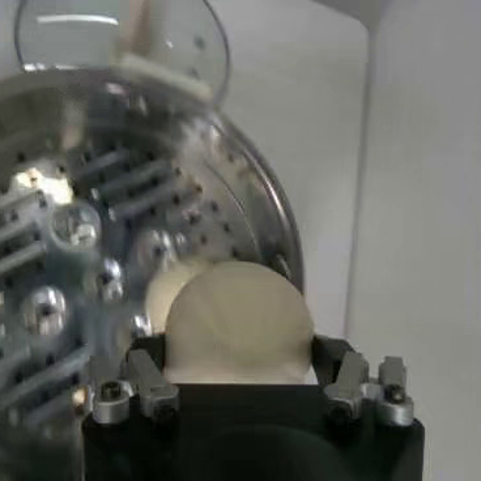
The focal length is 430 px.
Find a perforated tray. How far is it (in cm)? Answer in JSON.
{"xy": [16, 301], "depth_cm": 34.0}
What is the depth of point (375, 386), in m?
0.163
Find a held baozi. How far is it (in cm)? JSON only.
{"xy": [239, 323], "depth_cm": 22.9}
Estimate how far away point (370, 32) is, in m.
0.726
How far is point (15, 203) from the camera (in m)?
0.358
